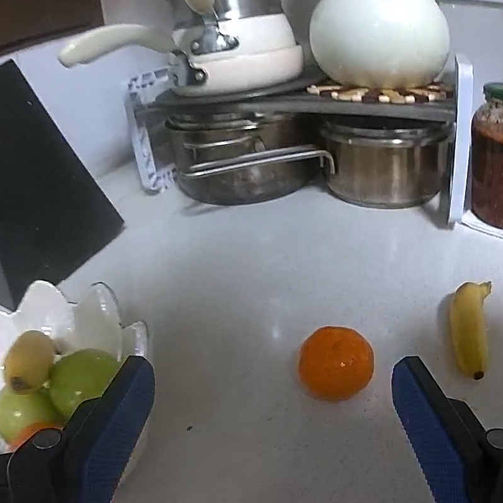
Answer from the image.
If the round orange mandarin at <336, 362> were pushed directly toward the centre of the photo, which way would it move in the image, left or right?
left
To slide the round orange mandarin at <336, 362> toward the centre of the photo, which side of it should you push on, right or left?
right
